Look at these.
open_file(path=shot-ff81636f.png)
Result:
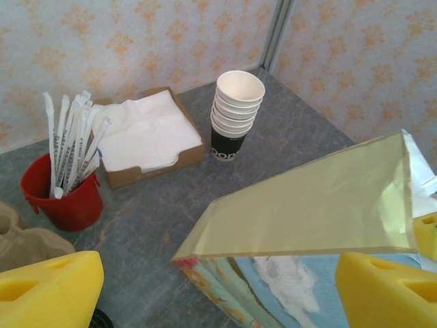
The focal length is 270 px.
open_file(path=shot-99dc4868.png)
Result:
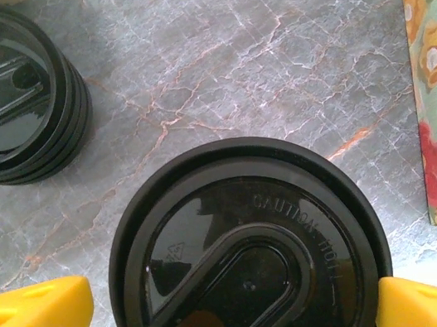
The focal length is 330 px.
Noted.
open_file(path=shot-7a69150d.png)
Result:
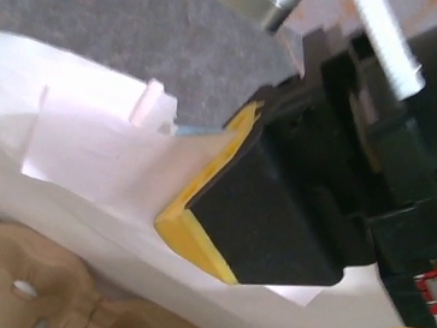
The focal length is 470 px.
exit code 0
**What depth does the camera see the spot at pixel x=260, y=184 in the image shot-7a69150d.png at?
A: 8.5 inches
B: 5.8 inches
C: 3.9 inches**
B

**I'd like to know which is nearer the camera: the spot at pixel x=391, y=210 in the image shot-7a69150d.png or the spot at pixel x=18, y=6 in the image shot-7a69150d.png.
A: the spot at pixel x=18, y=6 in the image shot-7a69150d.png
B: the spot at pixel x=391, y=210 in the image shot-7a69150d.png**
B

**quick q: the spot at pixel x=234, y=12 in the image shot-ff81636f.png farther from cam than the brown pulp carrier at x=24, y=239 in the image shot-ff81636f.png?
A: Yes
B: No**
A

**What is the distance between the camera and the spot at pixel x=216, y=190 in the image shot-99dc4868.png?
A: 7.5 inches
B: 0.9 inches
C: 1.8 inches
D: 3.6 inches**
D

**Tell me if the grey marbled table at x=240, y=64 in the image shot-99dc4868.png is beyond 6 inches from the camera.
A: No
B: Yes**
B

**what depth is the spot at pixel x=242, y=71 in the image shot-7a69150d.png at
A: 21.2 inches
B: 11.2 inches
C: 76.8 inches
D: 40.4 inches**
A

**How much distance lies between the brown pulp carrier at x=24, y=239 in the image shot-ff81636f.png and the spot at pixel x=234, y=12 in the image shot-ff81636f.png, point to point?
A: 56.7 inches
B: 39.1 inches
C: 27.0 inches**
C

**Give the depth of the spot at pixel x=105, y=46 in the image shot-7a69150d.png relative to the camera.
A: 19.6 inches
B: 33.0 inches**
A

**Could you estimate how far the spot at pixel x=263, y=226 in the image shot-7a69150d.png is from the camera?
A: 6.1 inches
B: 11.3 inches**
A

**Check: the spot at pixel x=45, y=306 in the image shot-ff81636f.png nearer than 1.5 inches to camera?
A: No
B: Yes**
A

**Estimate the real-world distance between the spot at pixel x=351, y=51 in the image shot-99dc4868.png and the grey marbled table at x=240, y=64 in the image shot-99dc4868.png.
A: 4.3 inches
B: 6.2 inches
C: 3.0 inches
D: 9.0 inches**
C

